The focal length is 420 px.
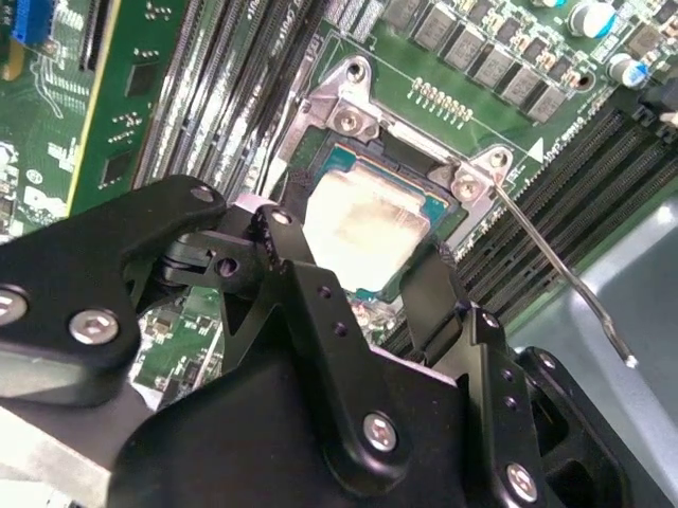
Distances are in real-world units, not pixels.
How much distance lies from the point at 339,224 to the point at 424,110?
0.05 metres

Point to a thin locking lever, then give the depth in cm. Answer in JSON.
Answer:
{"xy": [589, 297], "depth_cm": 10.5}

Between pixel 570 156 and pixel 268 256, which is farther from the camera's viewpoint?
pixel 570 156

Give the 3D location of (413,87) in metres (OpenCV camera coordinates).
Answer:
(0.024, -0.051, 0.128)

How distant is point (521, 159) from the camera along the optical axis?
0.464ft

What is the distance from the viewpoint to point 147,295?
0.298 feet

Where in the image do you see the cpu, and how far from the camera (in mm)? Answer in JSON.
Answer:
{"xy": [364, 228], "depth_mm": 149}

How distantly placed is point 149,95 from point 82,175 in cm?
3.0

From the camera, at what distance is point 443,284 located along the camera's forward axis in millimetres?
132

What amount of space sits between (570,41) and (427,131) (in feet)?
0.15

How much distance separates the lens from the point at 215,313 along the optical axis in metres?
0.19

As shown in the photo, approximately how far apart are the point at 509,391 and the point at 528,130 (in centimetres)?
8.8

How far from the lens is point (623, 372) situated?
142mm

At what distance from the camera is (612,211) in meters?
0.15

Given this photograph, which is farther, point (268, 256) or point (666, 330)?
point (666, 330)

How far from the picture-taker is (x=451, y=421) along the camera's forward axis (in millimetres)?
81

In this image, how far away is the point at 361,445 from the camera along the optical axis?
0.192 ft

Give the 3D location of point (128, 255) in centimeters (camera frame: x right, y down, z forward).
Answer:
(-3.7, 0.1, 7.4)

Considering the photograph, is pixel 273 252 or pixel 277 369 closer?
pixel 277 369
